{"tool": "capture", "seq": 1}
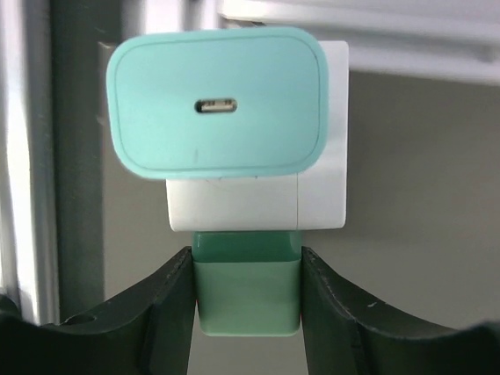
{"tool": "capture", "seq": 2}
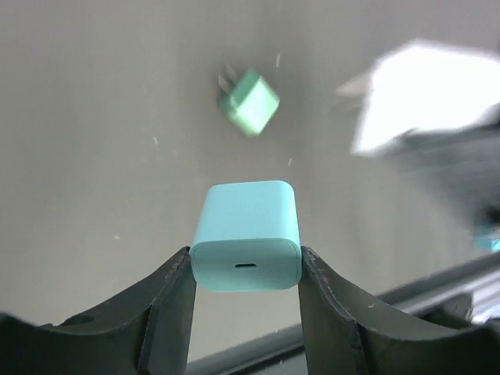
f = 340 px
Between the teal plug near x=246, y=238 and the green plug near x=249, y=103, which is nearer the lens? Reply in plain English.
The closer one is the teal plug.
